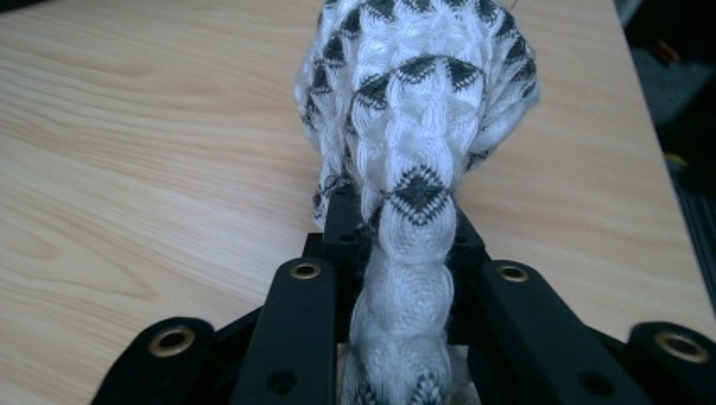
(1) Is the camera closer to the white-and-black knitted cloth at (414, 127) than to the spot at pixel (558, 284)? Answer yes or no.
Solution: yes
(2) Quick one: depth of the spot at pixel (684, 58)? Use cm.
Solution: around 167.8 cm
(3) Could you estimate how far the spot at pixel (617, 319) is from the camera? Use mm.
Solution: around 155 mm
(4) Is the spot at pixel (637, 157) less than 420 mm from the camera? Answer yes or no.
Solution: yes
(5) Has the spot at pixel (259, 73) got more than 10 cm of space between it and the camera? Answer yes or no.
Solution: yes
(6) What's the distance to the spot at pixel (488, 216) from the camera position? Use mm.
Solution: around 184 mm
